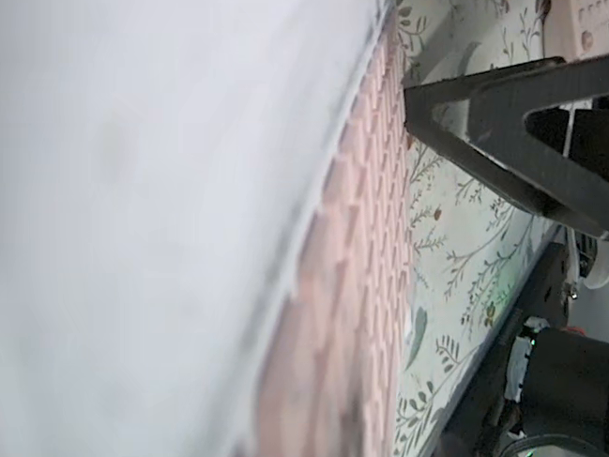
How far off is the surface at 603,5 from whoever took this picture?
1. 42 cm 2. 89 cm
1. 42 cm
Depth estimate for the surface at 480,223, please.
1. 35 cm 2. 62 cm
1. 35 cm
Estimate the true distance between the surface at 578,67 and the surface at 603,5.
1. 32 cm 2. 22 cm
1. 32 cm
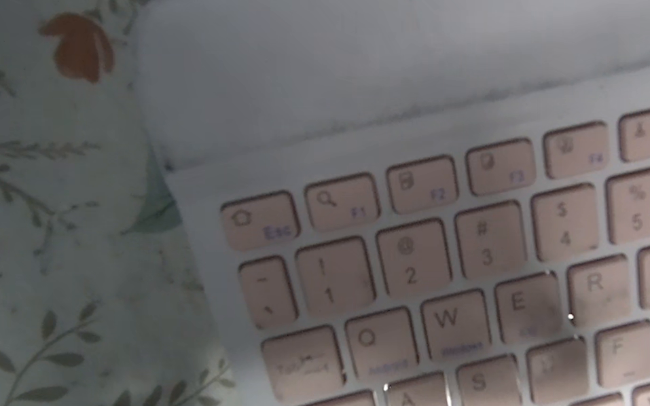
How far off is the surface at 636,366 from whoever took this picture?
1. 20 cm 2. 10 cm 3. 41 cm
2. 10 cm
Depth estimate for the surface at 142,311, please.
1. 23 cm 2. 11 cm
2. 11 cm
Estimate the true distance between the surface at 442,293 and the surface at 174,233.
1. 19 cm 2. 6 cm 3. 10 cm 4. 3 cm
2. 6 cm
